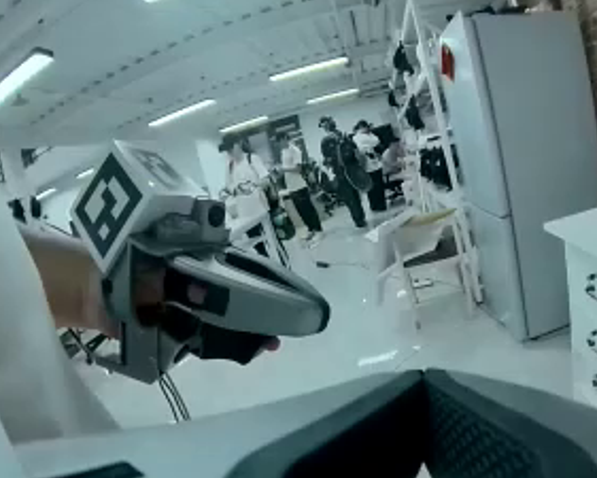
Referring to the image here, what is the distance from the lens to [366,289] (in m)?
2.58

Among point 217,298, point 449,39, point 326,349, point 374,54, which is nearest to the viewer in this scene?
point 217,298

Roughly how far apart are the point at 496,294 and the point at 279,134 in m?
3.82

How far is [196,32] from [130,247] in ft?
13.89

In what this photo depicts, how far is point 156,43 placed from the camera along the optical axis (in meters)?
3.56

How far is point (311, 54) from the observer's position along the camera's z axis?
4.22 metres

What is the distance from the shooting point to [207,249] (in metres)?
0.26

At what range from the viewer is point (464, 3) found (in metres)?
1.44

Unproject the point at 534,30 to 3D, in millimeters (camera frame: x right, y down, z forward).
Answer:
(855, -847, 875)

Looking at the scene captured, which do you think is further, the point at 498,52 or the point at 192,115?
the point at 192,115

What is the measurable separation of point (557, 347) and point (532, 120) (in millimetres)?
1050

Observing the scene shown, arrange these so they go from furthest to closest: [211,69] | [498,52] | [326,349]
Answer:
[211,69]
[326,349]
[498,52]

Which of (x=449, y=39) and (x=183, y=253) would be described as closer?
(x=183, y=253)

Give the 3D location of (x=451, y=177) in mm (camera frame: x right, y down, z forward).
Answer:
(820, -344, 1604)

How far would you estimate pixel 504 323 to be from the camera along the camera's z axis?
1.40 meters

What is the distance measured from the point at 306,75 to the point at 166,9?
1.99 m

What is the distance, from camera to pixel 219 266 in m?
0.23

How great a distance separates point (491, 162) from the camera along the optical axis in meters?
1.06

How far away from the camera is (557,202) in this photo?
1025mm

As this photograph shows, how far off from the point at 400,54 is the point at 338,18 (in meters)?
2.21

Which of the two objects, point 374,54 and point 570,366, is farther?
point 374,54

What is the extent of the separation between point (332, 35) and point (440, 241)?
3668mm

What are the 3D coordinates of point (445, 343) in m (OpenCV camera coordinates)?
(0.744, 0.577, 1.555)
